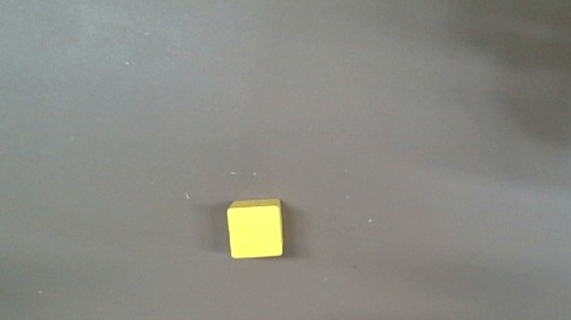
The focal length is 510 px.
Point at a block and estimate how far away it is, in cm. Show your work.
Pixel: (256, 230)
Endpoints: (254, 200), (256, 258)
Size in pixels = √((256 − 254)² + (258 − 200)²) = 58 px
True size ≈ 5.5 cm
Depth = focal length × true size ÷ size in pixels = 510 × 5.5 ÷ 58 = 48.4 cm
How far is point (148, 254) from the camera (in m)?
0.54
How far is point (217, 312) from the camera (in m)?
0.55
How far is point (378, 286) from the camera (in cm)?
54.9
